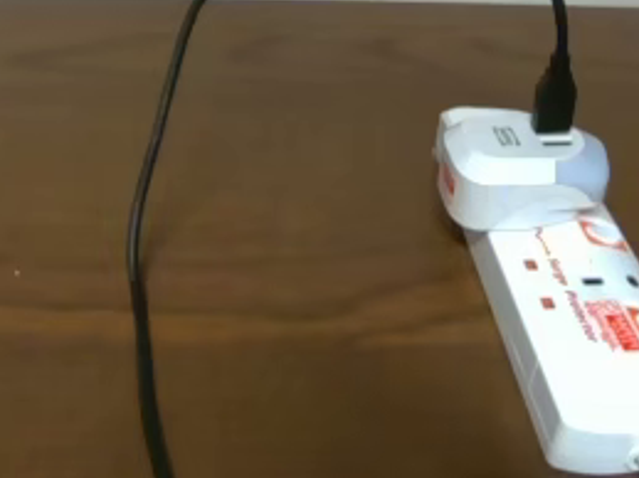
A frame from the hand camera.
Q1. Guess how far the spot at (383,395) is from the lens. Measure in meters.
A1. Roughly 0.303 m from the viewpoint.

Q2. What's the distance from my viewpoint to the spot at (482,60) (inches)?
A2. The depth is 20.8 in.

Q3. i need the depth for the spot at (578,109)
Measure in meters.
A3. The camera is 0.481 m from the spot at (578,109).

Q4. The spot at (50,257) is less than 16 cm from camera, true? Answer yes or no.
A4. no

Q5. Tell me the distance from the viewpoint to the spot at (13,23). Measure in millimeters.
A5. Depth: 537 mm.

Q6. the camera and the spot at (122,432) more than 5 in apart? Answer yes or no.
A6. yes

